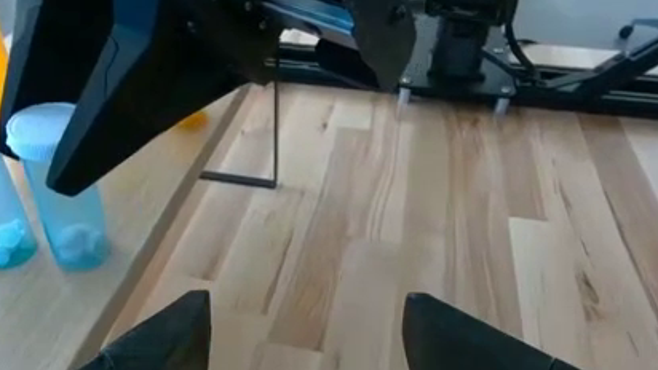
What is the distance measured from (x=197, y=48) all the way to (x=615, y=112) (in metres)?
0.56

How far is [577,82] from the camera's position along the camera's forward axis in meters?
0.61

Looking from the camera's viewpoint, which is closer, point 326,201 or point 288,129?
point 326,201

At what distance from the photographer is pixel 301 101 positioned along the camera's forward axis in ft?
2.01

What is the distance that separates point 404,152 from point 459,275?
0.549ft

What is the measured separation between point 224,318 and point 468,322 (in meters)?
0.29

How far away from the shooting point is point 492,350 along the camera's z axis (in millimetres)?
79

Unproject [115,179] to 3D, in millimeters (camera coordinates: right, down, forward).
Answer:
(-103, -3, 242)

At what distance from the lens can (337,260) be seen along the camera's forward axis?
0.41 m

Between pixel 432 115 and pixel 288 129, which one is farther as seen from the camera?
pixel 432 115

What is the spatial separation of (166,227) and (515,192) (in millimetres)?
357

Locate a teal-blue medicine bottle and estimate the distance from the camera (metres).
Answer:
(77, 228), 0.188 metres

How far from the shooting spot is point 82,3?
0.19 meters

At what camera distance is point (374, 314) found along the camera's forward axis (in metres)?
0.37

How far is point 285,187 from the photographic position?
0.48m

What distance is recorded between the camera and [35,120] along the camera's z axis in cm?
16.9

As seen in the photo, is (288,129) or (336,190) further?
(288,129)

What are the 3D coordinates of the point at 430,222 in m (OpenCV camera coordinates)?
(0.085, 0.033, 0.452)
